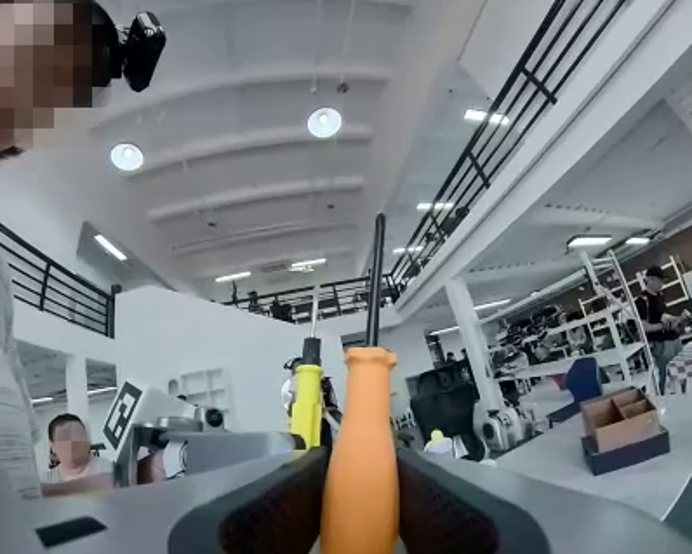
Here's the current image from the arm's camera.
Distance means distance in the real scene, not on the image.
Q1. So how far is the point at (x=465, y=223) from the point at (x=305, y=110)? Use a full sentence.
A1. The distance separating the point at (x=465, y=223) and the point at (x=305, y=110) is roughly 395 cm.

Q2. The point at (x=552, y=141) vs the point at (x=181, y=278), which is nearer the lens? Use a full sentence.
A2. Comparing how far the point at (x=552, y=141) and the point at (x=181, y=278) are from the camera, the nearer is the point at (x=552, y=141).

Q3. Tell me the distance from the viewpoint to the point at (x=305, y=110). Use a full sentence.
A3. The distance between the camera and the point at (x=305, y=110) comes out to 500 cm.

